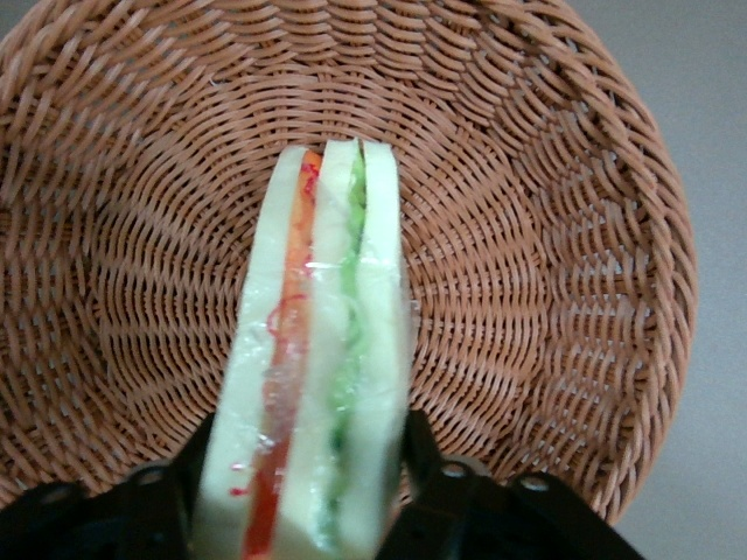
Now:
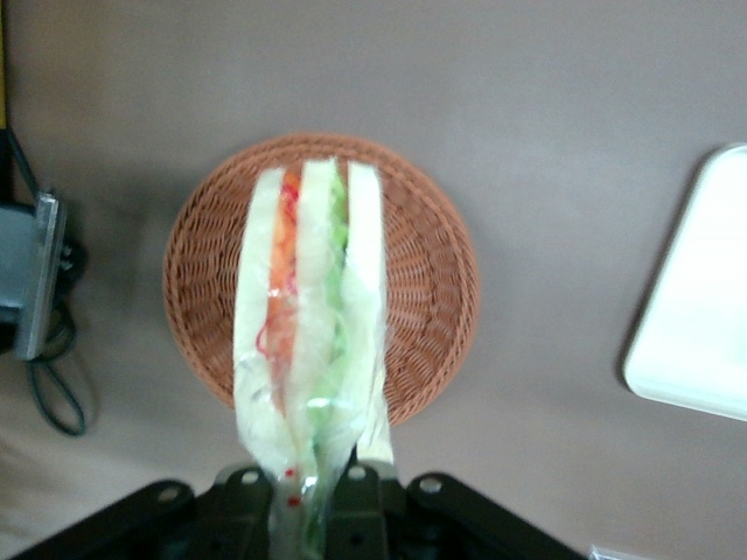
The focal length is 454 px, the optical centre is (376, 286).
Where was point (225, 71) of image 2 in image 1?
out of view
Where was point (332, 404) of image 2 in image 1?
moved
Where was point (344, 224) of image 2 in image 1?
moved
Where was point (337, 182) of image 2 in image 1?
moved
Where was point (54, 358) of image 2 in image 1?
out of view
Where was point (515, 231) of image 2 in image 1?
[715, 323]
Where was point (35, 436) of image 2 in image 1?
out of view
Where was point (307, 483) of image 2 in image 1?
moved
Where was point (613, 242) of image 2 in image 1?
out of view
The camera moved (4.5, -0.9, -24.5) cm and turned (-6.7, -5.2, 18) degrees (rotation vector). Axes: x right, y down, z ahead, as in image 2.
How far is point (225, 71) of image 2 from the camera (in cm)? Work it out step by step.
Match in image 1: out of view, so can't triangulate
Depth ≈ 42.4 cm
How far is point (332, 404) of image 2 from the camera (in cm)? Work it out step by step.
Match in image 1: it moved, so can't triangulate
Depth ≈ 12.4 cm
